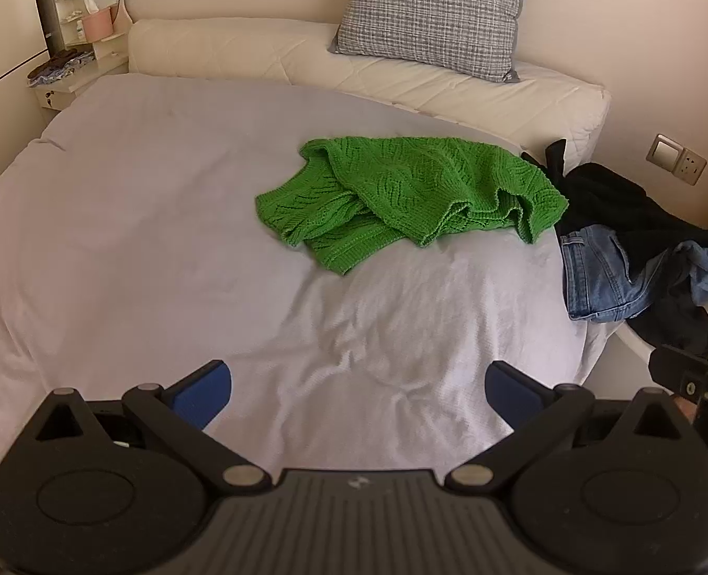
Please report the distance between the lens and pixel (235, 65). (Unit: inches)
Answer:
approx. 34.2 in
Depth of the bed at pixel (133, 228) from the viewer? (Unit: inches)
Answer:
approx. 22.9 in
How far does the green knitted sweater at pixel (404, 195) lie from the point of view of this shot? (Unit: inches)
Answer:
approx. 23.0 in
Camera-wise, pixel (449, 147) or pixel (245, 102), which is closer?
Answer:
pixel (449, 147)
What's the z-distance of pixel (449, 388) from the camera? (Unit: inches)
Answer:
approx. 19.1 in
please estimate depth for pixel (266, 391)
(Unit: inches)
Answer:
approx. 19.9 in
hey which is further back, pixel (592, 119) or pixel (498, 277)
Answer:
pixel (592, 119)
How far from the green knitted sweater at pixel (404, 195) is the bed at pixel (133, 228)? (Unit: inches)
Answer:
approx. 18.0 in
